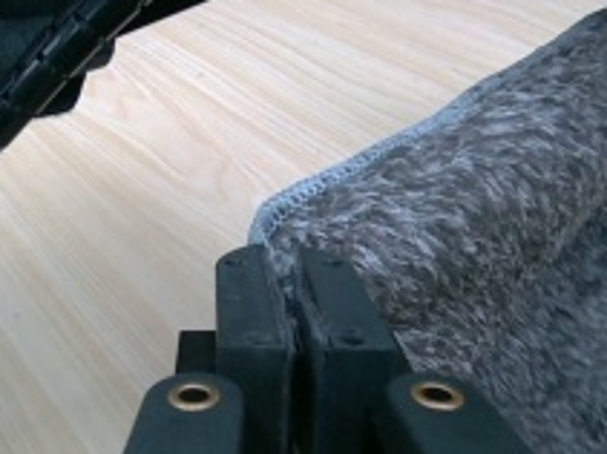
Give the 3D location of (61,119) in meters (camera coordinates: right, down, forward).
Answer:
(-0.153, -0.069, 0.384)

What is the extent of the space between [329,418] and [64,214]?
0.273 meters

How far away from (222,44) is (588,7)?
26.7 centimetres

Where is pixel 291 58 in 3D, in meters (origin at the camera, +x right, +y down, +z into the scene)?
(-0.009, -0.115, 0.436)

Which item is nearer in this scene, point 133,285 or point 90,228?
point 133,285

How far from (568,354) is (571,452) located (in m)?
0.041

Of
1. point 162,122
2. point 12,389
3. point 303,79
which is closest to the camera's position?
point 12,389

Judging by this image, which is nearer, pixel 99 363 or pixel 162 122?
pixel 99 363

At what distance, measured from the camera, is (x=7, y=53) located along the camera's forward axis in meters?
0.170

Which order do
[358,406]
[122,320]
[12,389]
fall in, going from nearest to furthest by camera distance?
[358,406] → [12,389] → [122,320]

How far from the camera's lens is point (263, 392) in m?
0.078

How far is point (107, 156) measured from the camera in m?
0.355

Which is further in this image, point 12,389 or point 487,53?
point 487,53

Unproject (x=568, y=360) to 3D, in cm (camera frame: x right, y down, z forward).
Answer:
(10.0, 5.1, 25.0)

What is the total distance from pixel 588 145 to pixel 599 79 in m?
0.030

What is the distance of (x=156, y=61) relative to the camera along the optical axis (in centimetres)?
43.6

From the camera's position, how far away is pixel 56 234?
0.306 m

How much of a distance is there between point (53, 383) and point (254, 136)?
0.617ft

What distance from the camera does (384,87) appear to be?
1.337 feet

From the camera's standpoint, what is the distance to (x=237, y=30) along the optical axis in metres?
0.471

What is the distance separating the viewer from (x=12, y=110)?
127 millimetres

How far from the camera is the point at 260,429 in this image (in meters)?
0.079

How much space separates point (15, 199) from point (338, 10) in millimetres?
288
